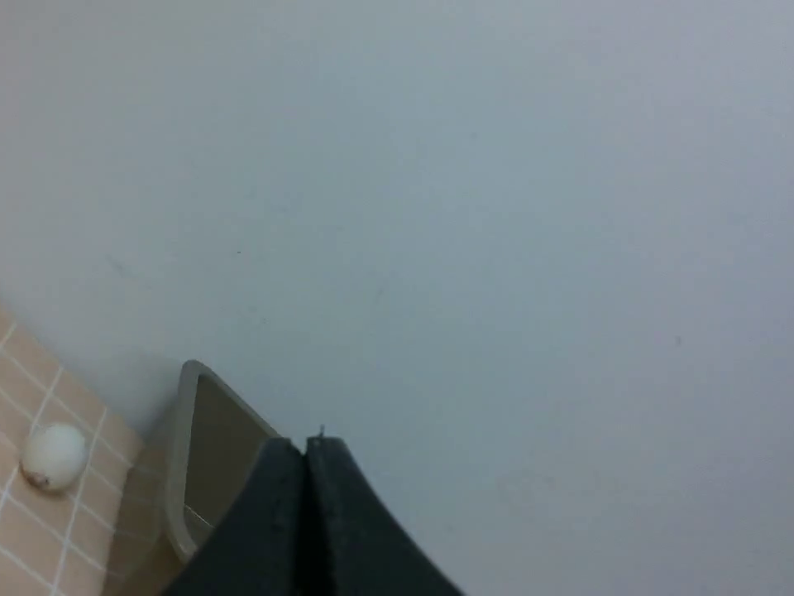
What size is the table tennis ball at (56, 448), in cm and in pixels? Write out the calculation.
Real size ~ 4.1 cm
Endpoints: (43, 490), (65, 424)
Apparent size = sqrt((65 - 43)**2 + (490 - 424)**2) = 70 px
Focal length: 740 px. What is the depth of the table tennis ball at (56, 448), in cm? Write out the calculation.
Distance from the camera = focal length * real size / apparent size = 740 * 4.1 / 70 = 43.3 cm
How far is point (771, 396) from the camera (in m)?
0.64
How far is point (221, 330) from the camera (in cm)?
59.5
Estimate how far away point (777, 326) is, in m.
0.61
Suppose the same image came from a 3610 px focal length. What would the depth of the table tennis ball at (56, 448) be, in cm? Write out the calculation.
Distance from the camera = focal length * real size / apparent size = 3610 * 4.1 / 70 = 211.4 cm
